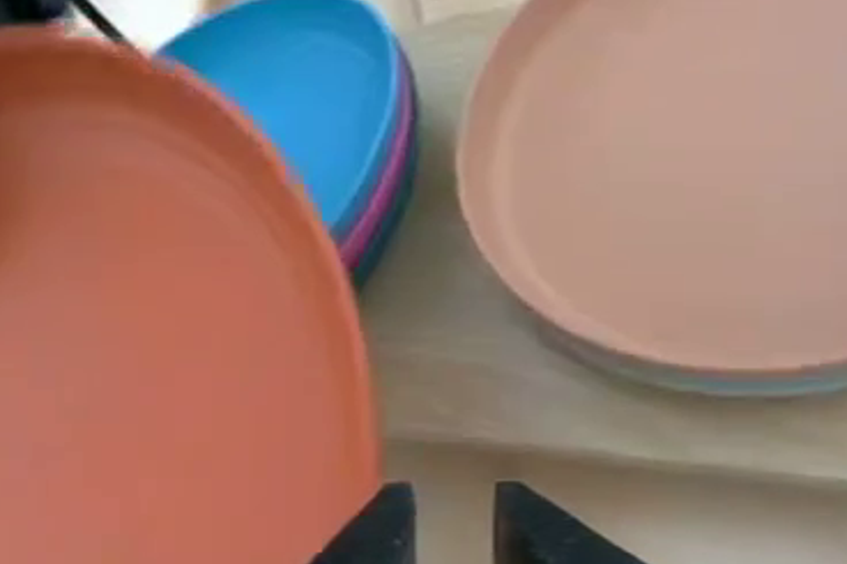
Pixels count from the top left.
### how far do the fingers have to go forward to get to the tan plate at pixel (797,150)
Answer in centimetres. Roughly is fine. Digits only.
16

### Sideways and up-down adjustment to point the claw at the tan plate at pixel (797,150), in centimetres? Roughly is fine. Digits only. Count left and up as positive.
(-12, 4)

### To point the jaws dead-on at the light blue plate at pixel (295,54), how much should they move horizontally and vertically in the end effector's frame, in centimetres? Roughly is fine. Digits only. Count left and up as positive.
(5, 8)

### Say the depth of the light blue plate at pixel (295,54). Answer in centimetres. Roughly is fine. Digits only.
33

